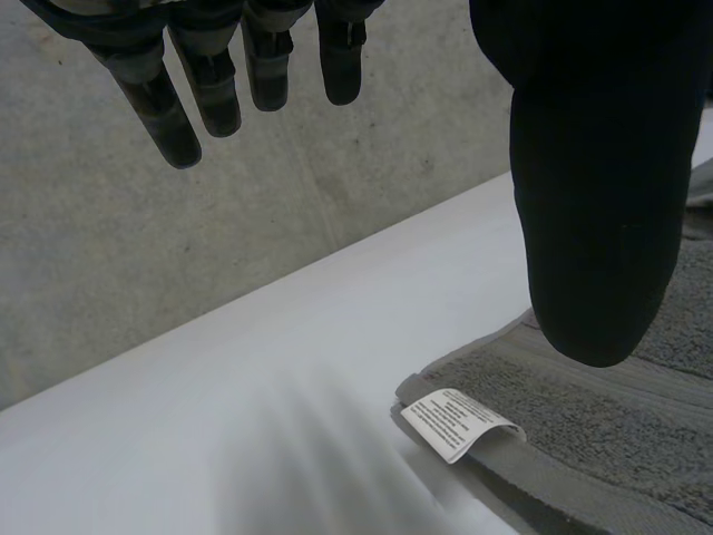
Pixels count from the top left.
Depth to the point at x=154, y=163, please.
around 60.0 cm

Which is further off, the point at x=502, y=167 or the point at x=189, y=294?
the point at x=502, y=167

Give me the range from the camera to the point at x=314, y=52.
around 65.5 cm

